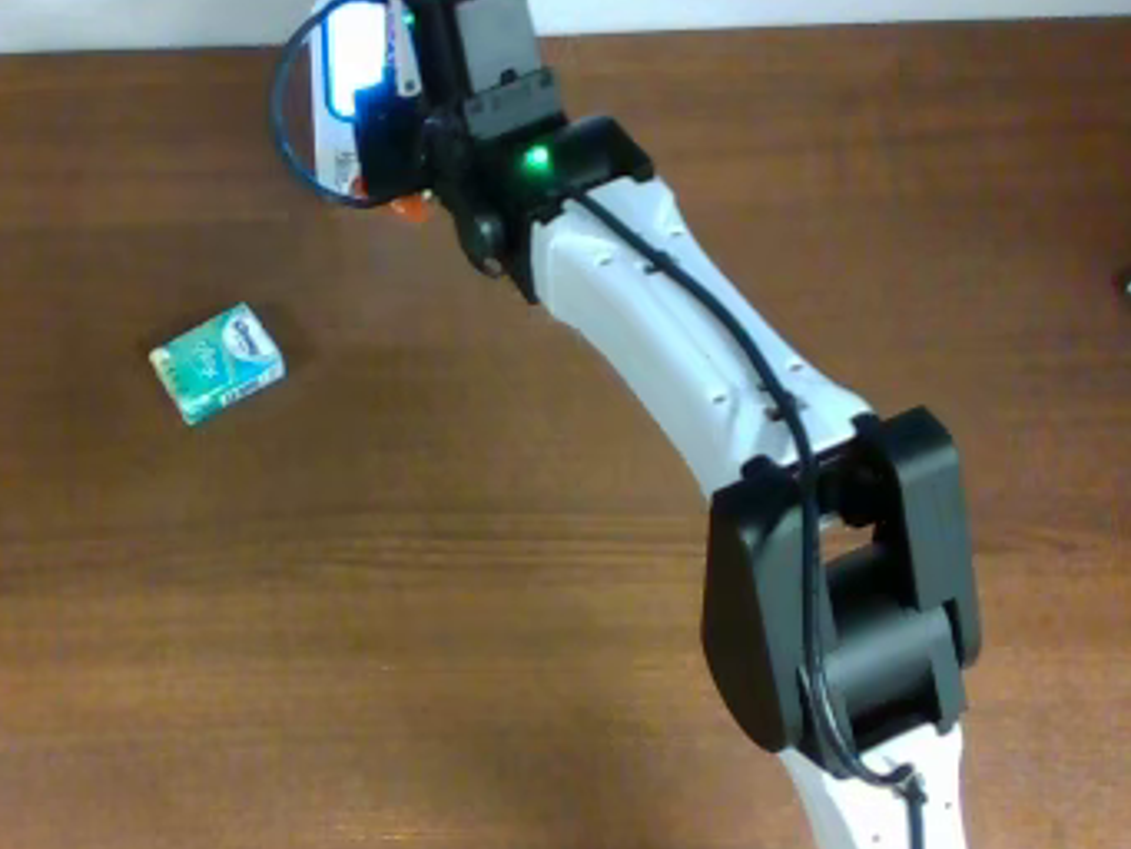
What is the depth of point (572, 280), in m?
0.671
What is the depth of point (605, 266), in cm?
64.8
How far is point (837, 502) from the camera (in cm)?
59.7
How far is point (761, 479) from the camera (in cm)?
55.9
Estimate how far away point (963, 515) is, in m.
0.569
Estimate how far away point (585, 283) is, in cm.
66.2
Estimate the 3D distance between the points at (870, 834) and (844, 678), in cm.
7.7
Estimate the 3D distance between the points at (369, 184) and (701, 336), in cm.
30.0
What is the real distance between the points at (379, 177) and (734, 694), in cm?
37.7
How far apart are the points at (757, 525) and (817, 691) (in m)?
0.078
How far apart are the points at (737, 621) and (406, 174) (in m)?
0.377
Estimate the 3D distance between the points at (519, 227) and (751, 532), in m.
0.210
